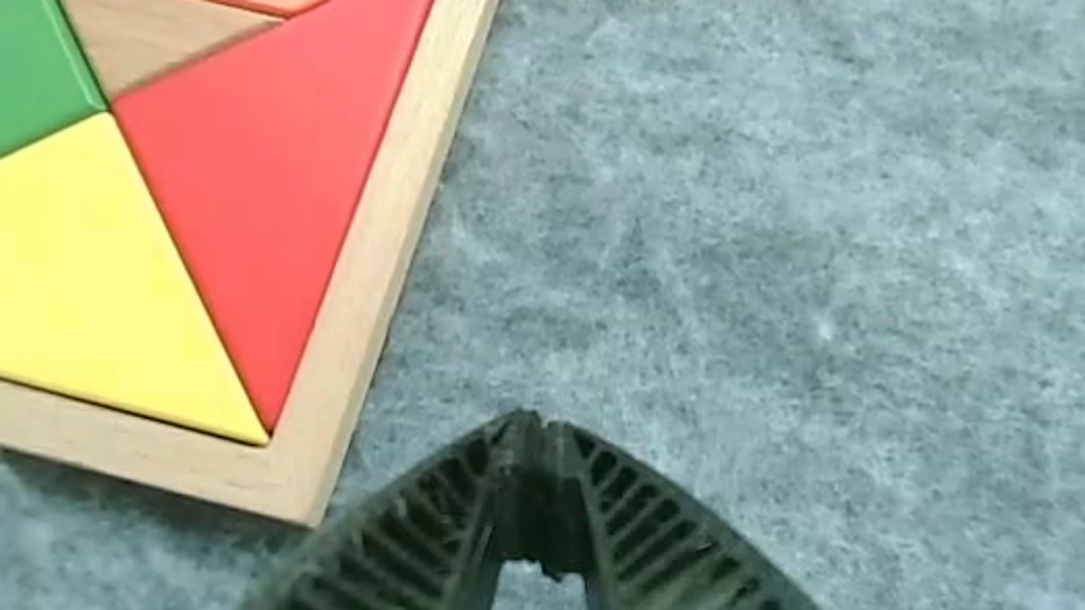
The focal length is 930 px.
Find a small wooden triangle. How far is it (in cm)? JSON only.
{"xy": [133, 32], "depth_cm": 17.0}
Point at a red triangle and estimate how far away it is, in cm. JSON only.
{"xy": [258, 160], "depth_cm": 16.3}
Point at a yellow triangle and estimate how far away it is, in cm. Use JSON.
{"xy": [65, 285], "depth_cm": 15.3}
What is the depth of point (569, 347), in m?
0.163
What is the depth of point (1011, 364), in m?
0.163
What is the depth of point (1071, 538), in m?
0.153
